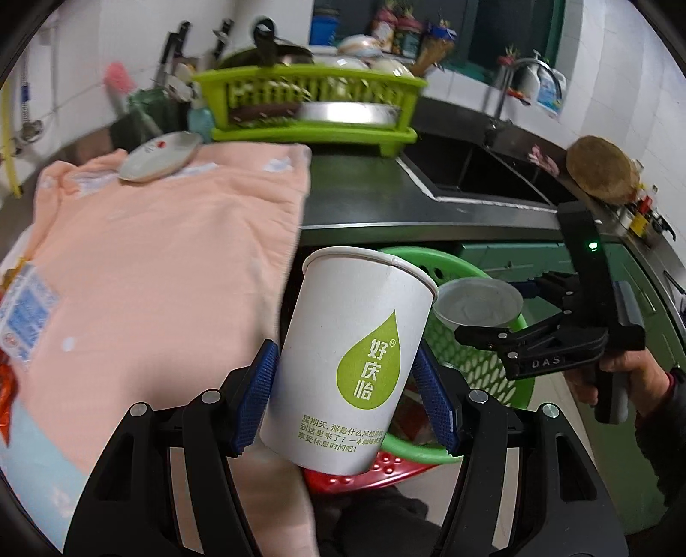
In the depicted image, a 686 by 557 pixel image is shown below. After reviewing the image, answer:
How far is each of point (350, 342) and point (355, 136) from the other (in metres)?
0.438

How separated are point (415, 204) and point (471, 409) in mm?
354

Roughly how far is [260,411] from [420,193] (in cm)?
40.7

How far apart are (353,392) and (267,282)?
0.217 metres

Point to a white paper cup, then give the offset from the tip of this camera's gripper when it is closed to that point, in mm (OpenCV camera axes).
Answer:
(347,355), offset (1, -8, -43)

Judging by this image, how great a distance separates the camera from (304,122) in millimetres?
394

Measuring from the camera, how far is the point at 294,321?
0.104 metres

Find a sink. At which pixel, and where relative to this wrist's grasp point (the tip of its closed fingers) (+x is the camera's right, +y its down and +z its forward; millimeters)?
(467,171), offset (436, -411, 686)

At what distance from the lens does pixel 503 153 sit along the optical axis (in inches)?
31.50

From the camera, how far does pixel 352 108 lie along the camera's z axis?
0.391 m

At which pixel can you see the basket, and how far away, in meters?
[484,368], 0.328 meters

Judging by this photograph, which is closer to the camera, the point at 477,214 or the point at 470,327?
the point at 470,327

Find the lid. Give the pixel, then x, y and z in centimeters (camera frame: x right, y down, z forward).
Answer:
[478,302], at (13.3, 2.5, 23.8)

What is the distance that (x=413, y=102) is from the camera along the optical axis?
16.14 inches

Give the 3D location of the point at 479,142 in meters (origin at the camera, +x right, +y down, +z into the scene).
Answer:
(0.487, -0.484, 0.775)

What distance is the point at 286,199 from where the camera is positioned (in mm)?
315

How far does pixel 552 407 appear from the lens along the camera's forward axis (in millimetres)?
60

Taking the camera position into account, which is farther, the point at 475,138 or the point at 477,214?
the point at 475,138

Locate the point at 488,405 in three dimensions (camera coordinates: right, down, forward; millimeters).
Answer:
(46, 41, 69)

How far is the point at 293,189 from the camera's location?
33.2 centimetres

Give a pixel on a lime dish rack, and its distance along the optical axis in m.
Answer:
[309,102], 0.365 m

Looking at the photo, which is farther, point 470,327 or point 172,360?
point 470,327

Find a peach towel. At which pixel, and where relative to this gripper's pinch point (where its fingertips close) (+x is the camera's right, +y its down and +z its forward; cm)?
(171, 266), offset (-18.1, -4.6, 10.2)
